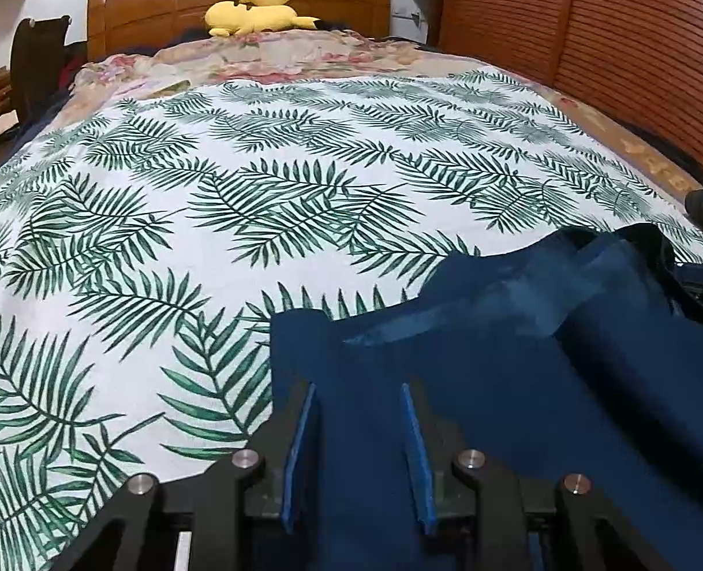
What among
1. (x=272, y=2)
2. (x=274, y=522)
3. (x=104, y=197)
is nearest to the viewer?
(x=274, y=522)

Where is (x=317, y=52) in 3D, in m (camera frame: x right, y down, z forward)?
(-0.122, -0.813, 1.043)

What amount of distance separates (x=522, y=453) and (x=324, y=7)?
5.949 ft

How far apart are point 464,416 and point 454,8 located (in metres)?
1.672

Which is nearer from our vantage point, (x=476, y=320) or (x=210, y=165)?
(x=476, y=320)

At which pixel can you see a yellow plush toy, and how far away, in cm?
[260, 17], 110.6 cm

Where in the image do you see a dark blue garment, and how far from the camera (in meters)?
(566, 407), 0.136 meters

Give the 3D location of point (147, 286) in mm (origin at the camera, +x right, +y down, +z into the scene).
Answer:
(-139, 0, 213)

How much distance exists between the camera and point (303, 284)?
0.225 metres

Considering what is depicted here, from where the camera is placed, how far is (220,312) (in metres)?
0.201

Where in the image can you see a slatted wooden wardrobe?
(624, 32)

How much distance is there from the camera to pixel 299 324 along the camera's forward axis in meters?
0.172

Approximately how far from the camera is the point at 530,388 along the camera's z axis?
14.5cm

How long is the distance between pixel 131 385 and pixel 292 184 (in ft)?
0.761

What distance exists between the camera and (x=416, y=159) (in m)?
0.380

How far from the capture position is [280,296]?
8.51 inches

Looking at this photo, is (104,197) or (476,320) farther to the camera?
(104,197)

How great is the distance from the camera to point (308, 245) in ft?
0.841

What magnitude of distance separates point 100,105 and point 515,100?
101.2 cm

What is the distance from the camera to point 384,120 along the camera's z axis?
0.479 metres
